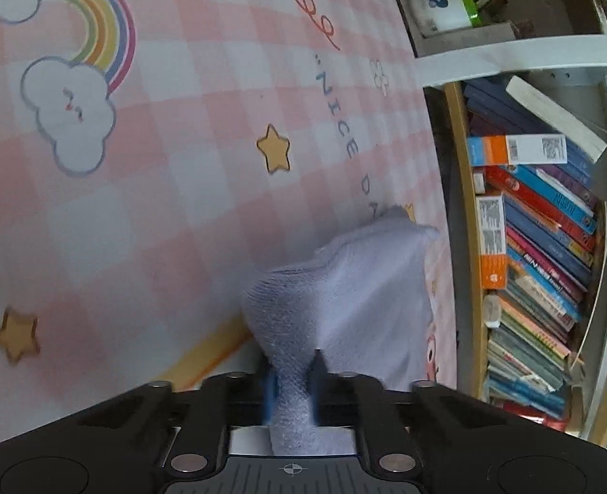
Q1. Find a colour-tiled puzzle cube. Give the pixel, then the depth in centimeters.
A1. I can't see the colour-tiled puzzle cube here.

Q2. Range to the spot at (x=22, y=268)? Tell me briefly.
A2. Depth: 7.3 cm.

Q3. What's the depth to the table cover at (x=78, y=229)? Tell me briefly.
A3. Roughly 8.9 cm.

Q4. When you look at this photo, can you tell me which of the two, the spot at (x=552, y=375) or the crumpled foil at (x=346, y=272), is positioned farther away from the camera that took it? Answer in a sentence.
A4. I can't spot any crumpled foil.

